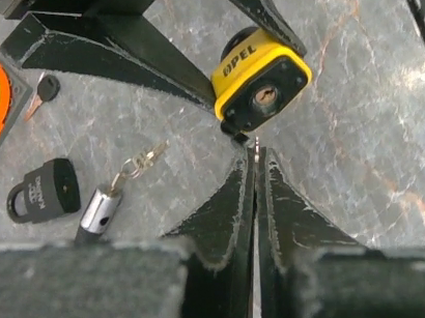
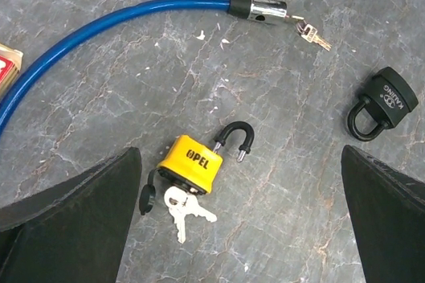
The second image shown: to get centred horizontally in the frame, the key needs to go left.
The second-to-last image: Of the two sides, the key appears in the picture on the left.
